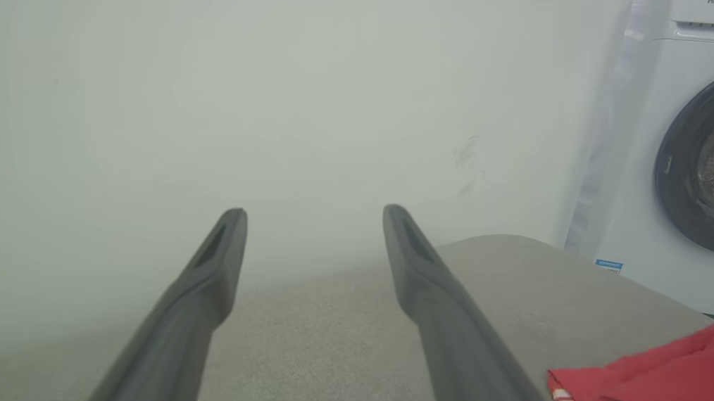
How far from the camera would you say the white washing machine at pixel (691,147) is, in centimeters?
Around 85.7 centimetres.
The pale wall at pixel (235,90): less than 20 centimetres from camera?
No.
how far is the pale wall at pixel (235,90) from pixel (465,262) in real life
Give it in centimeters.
Around 42.6 centimetres.
